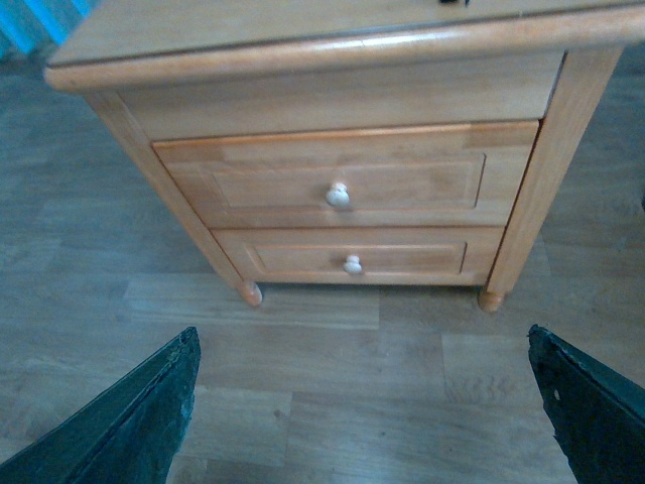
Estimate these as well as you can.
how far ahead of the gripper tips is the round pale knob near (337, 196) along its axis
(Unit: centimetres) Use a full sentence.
In the pointing direction, the distance still to close between the jaws and the round pale knob near (337, 196) is 30.8 cm.

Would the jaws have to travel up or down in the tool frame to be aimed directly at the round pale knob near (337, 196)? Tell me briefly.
You'd move down.

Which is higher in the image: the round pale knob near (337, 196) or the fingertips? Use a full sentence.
In the image, the round pale knob near (337, 196) appears higher than the fingertips.

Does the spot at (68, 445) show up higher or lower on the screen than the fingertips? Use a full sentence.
In the photo, the spot at (68, 445) appears lower than the fingertips.

